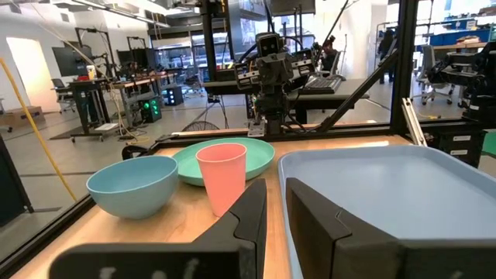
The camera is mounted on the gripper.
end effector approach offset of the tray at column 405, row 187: 0.305 metres
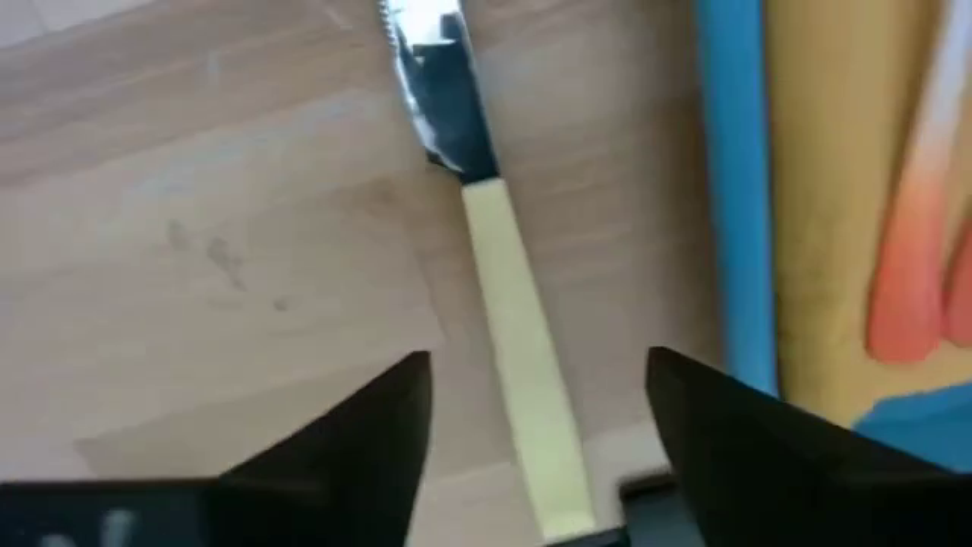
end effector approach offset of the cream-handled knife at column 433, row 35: 0.021 metres
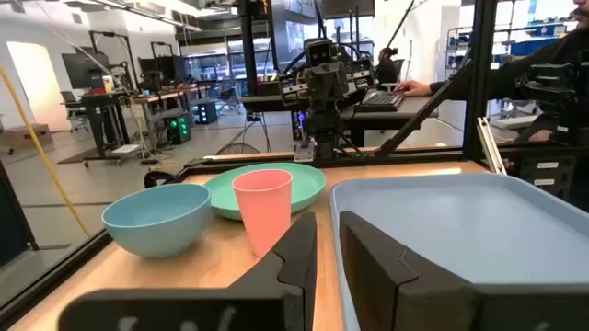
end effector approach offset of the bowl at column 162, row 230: 0.240 metres
